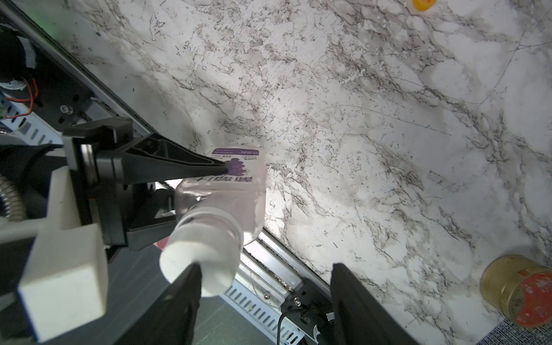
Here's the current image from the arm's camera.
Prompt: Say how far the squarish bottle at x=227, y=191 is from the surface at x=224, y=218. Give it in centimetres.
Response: 4.0

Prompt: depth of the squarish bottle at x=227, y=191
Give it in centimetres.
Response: 15.8

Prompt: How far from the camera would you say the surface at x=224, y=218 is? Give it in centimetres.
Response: 12.0

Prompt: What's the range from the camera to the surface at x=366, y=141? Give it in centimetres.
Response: 29.2

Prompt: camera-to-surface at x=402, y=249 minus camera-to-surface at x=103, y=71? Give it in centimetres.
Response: 6.2

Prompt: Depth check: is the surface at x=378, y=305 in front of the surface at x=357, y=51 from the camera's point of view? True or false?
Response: True.

